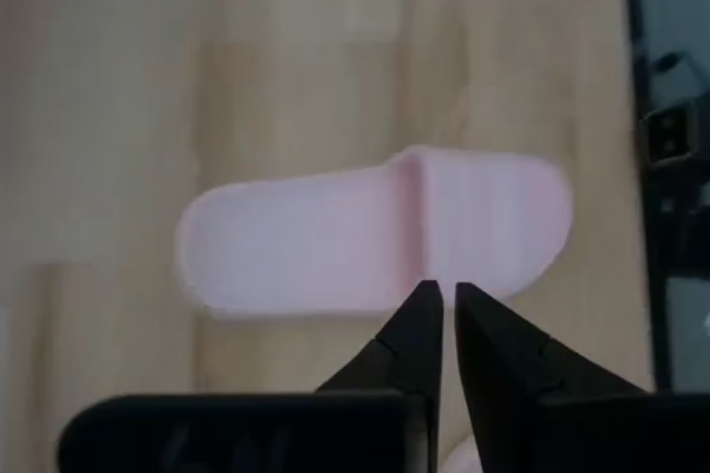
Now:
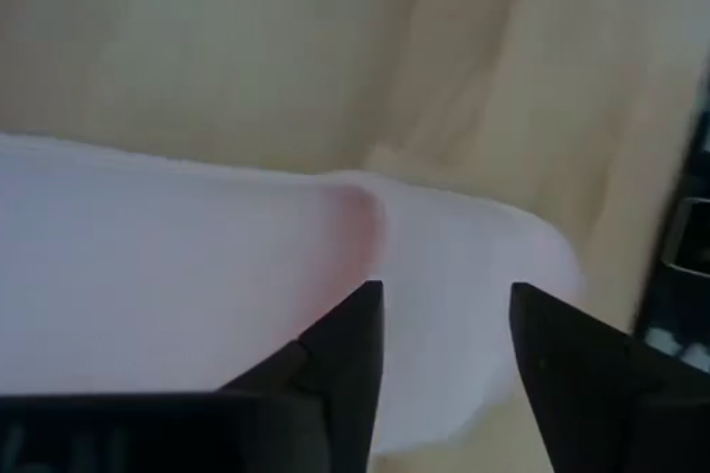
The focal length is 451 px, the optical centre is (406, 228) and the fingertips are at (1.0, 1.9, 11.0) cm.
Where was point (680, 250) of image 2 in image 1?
[650, 151]
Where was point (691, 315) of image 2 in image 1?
[677, 191]
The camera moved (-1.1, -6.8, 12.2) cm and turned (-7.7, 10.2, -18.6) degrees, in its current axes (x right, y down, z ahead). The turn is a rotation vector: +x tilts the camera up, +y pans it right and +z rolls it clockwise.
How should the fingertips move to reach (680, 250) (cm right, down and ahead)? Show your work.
Match in image 1: (650, 151)
Lens distortion: small
Corrected for the turn = (650, 151) rotated by (7.7, -10.2, 18.6) degrees = (579, 162)
Disparity in x = 579 - 680 = -101 px
Pixels from centre = 579 - 406 = 173 px
Depth = (focal length * move right - pixels from centre * move ahead) / disparity = (451 * (-1.1) - 173 * 12.2) / (-101) = (-496.1 - 2110.6) / (-101) = -2606.7 / (-101) = 25.8 cm
Right of the camera = (x - centre x) * depth / focal length = (680 - 406) * 25.8 / 451 = 15.7 cm
Down from the camera = (y - centre y) * depth / focal length = (250 - 228) * 25.8 / 451 = 1.3 cm
Offset = (right, down, depth) - fingertips = (15.7, 1.3, 25.8) - (1.0, 1.9, 11.0) = (14.7, -0.6, 14.8) cm
Would the fingertips close on that exact spot? no
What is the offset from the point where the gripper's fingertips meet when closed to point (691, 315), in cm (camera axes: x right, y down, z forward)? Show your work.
Match in image 1: (677, 191)
Lens distortion: small
Corrected for the turn = (677, 191) rotated by (7.7, -10.2, 18.6) degrees = (587, 206)
Disparity in y = 206 - 315 = -109 px
Pixels from centre = 206 - 228 = -22 px
Depth = (focal length * move down - pixels from centre * move ahead) / disparity = (451 * (-6.8) - (-22) * 12.2) / (-109) = (-3066.8 - (-268.4)) / (-109) = -2798.4 / (-109) = 25.7 cm
Right of the camera ~ 16.4 cm
Down from the camera ~ 5.0 cm
Offset = (right, down, depth) - fingertips = (16.4, 5.0, 25.7) - (1.0, 1.9, 11.0) = (15.4, 3.1, 14.7) cm
Would the fingertips close on that exact spot? no
